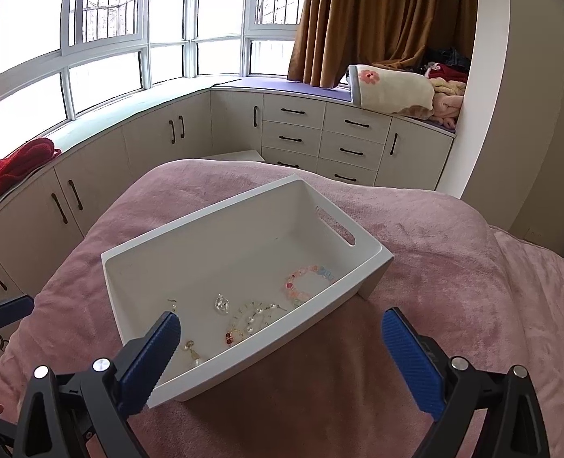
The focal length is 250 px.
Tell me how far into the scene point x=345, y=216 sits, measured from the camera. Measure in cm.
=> About 30.5cm
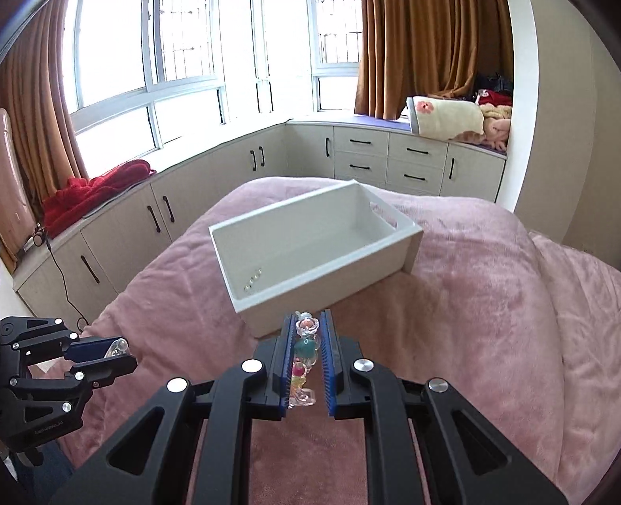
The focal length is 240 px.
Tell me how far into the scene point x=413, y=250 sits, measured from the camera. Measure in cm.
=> About 36.6cm
